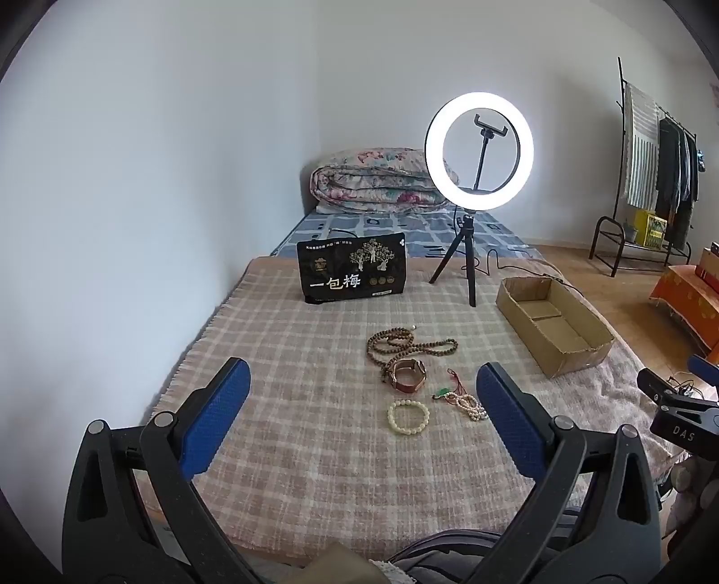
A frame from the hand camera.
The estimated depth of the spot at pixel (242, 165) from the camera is 68 cm.
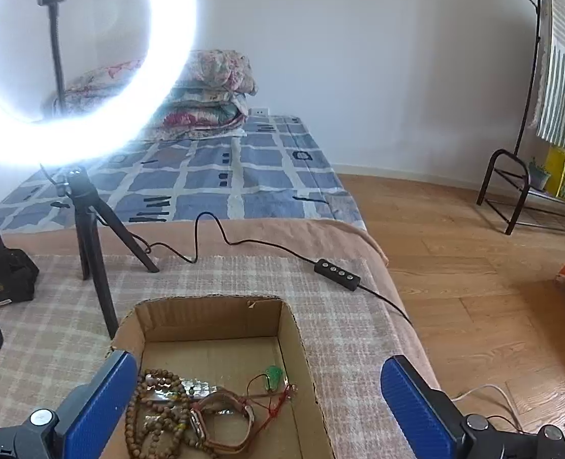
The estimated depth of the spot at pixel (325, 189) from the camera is 76 cm.
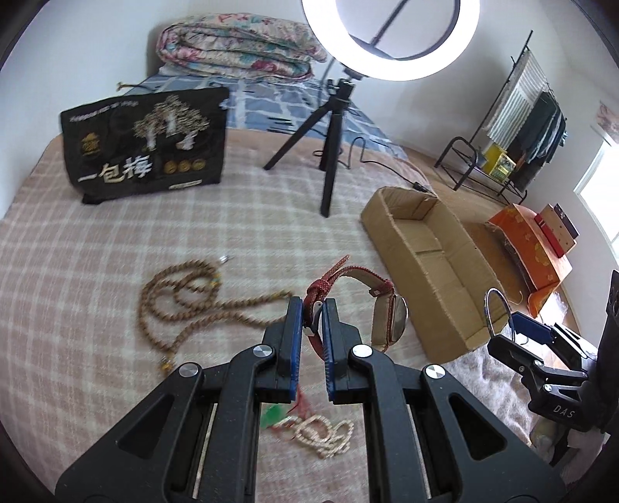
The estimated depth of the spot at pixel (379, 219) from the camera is 32 cm.
